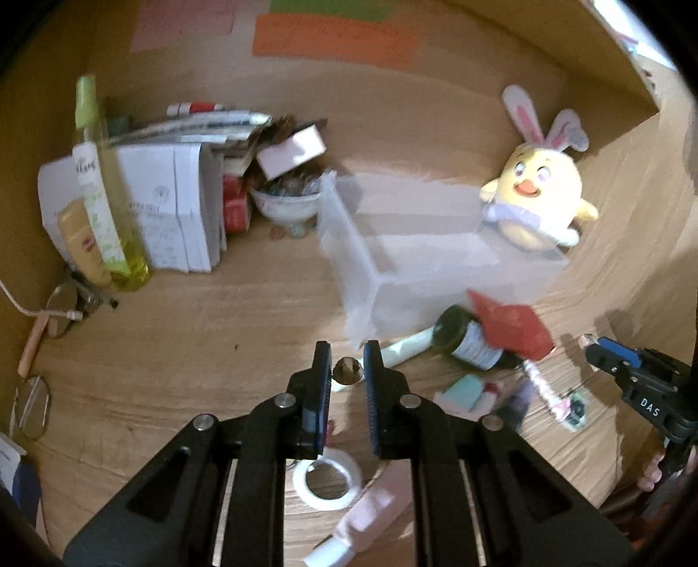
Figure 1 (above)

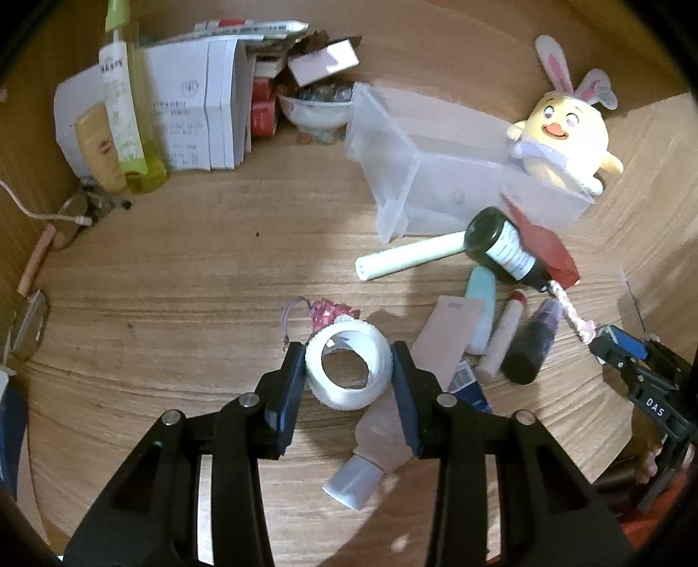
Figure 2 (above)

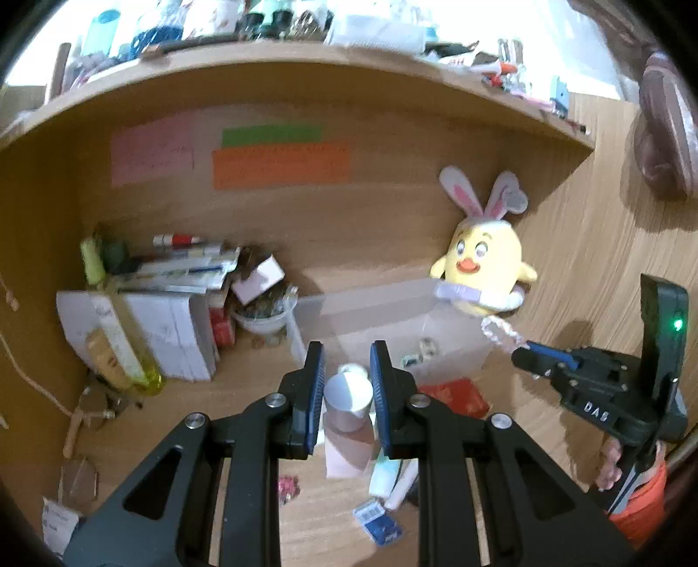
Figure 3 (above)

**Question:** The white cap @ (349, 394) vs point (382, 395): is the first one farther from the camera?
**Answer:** yes

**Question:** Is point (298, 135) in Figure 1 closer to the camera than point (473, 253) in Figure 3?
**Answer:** yes

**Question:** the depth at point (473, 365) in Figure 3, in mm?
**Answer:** 333

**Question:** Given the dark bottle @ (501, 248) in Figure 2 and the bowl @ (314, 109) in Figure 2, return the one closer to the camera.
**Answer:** dark bottle

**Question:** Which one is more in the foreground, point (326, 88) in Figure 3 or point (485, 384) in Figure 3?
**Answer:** point (326, 88) in Figure 3

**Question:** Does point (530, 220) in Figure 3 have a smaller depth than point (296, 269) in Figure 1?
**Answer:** no

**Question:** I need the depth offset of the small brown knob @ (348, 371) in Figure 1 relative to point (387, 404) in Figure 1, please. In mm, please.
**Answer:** 47

